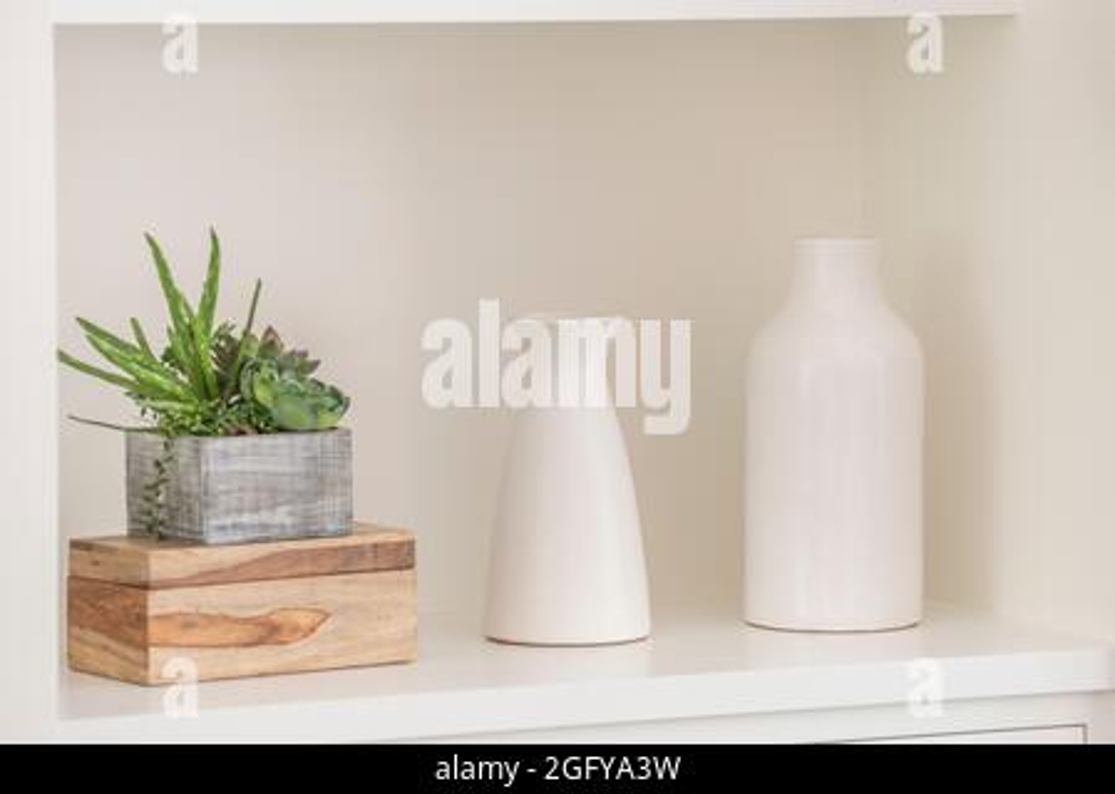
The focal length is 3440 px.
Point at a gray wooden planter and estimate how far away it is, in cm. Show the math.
Pixel: (242, 487)
Opposite edges: (127, 487), (351, 485)
Size in pixels = sqrt((351 - 127)^2 + (487 - 485)^2) = 224 px
Physical size ≈ 16.0 cm
Distance = focal length * physical size / size in pixels = 3440 * 16.0 / 224 = 245.7 cm
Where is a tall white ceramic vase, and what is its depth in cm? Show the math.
Pixel: (833, 452)
Opposite edges: (833, 631), (838, 244)
Size in pixels = sqrt((838 - 833)^2 + (631 - 244)^2) = 387 px
Physical size ≈ 29.7 cm
Distance = focal length * physical size / size in pixels = 3440 * 29.7 / 387 = 264.0 cm
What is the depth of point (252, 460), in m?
2.46
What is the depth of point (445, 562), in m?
2.78
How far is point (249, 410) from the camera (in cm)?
248.2
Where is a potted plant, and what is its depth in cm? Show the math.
Pixel: (224, 425)
Opposite edges: (147, 236), (314, 534)
Size in pixels = sqrt((314 - 147)^2 + (534 - 236)^2) = 342 px
Physical size ≈ 24.6 cm
Distance = focal length * physical size / size in pixels = 3440 * 24.6 / 342 = 247.4 cm
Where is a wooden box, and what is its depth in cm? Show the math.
Pixel: (239, 606)
Opposite edges: (68, 611), (415, 599)
Size in pixels = sqrt((415 - 68)^2 + (611 - 599)^2) = 347 px
Physical size ≈ 24.7 cm
Distance = focal length * physical size / size in pixels = 3440 * 24.7 / 347 = 244.9 cm
